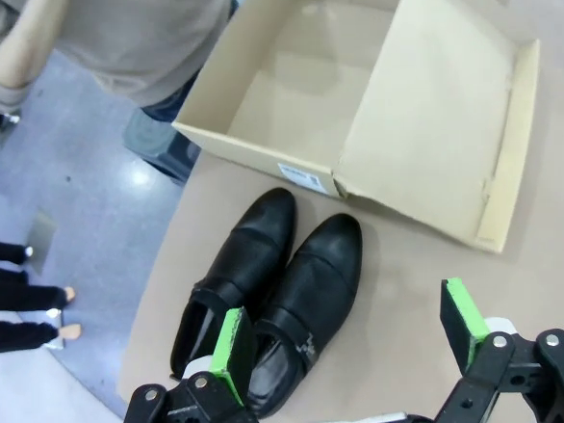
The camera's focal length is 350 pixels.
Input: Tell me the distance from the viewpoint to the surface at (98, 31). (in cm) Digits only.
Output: 45.9
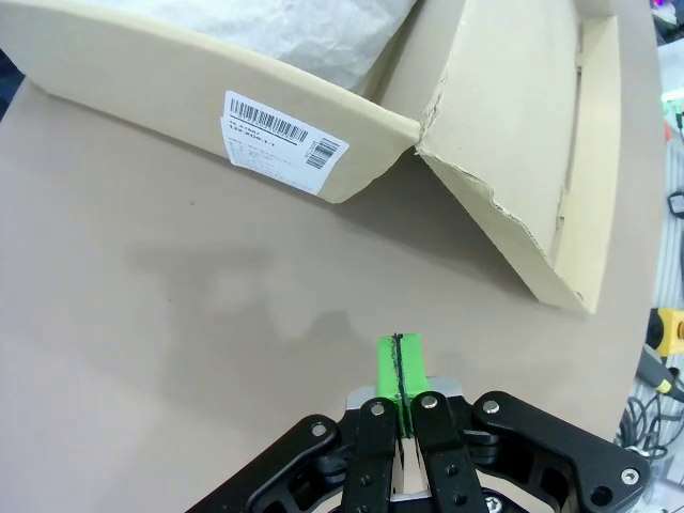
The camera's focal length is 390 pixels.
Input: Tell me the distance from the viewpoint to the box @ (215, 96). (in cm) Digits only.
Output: 13.1
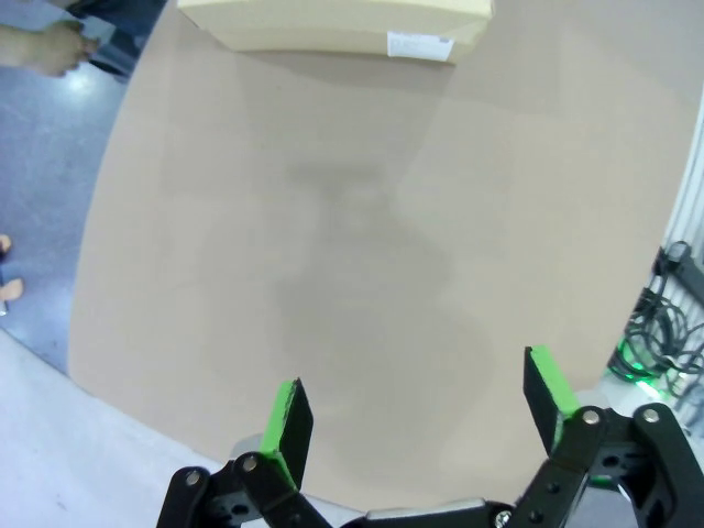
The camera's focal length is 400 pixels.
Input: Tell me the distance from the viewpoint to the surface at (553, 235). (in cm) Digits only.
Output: 36.3
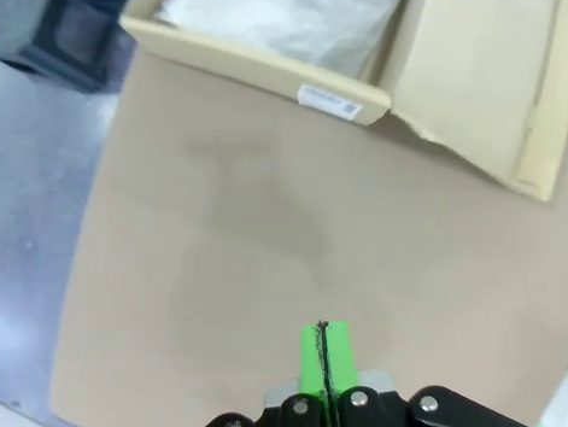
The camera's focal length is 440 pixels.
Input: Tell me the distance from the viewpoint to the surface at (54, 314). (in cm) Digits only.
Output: 137.3
